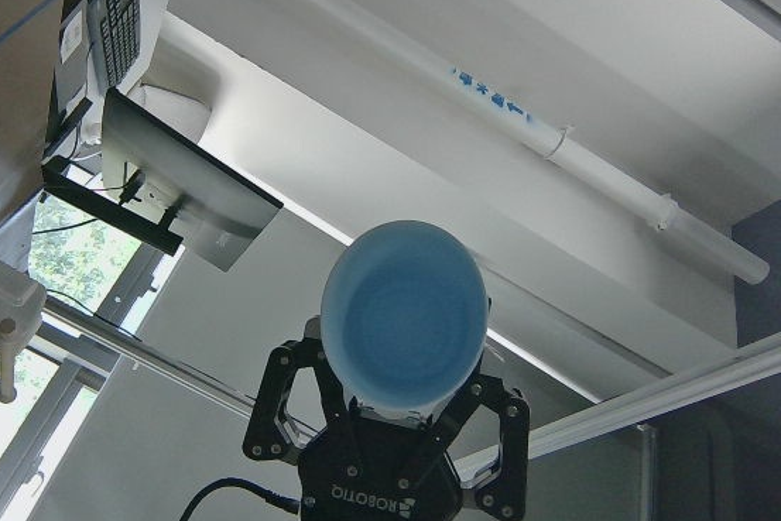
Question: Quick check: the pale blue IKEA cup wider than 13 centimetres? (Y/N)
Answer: N

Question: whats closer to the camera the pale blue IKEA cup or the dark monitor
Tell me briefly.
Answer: Looks like the pale blue IKEA cup.

